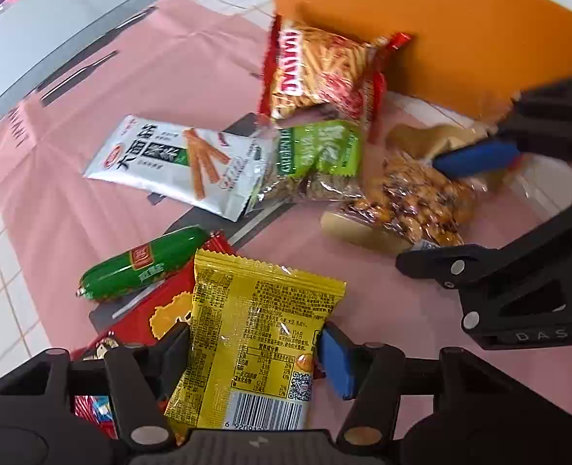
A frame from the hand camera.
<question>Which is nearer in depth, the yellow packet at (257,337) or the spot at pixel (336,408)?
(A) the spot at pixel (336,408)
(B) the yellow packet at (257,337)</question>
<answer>(B)</answer>
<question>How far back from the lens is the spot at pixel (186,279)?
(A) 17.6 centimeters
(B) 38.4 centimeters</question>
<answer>(A)</answer>
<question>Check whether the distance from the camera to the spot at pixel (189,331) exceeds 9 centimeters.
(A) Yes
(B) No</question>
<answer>(A)</answer>
